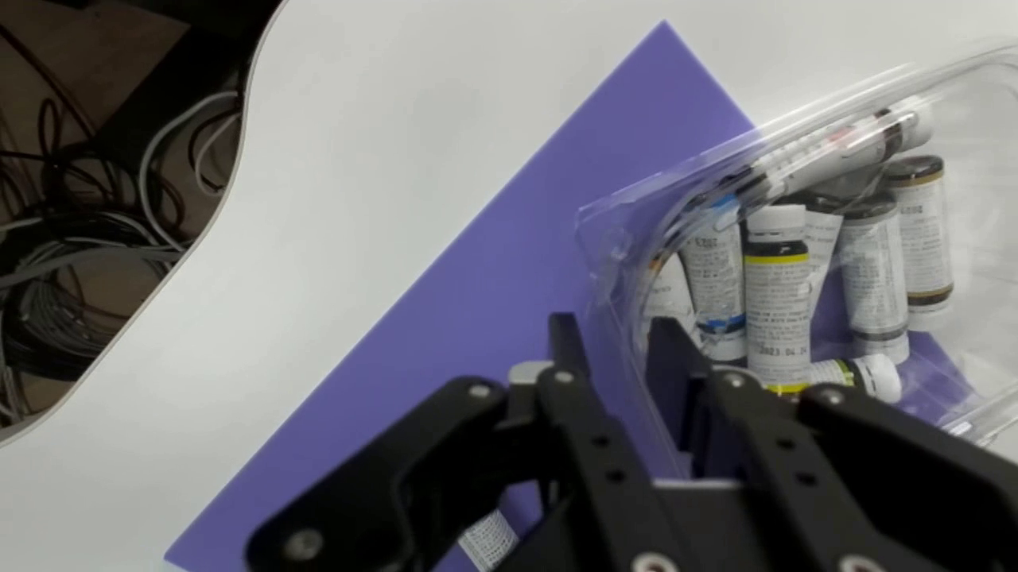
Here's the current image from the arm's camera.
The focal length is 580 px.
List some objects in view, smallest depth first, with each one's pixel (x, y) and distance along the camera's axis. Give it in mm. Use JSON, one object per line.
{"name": "small white bottle", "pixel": [777, 267], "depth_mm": 244}
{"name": "small white bottle", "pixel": [712, 257], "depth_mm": 248}
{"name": "small white bottle", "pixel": [832, 151], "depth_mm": 251}
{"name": "small white bottle", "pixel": [669, 295], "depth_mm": 252}
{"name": "small white bottle", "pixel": [824, 218], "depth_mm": 254}
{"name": "small white bottle", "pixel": [877, 375], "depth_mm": 256}
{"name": "small white bottle", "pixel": [915, 183], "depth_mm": 257}
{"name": "purple sheet", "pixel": [482, 307], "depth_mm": 260}
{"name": "small white bottle", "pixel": [873, 265], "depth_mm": 261}

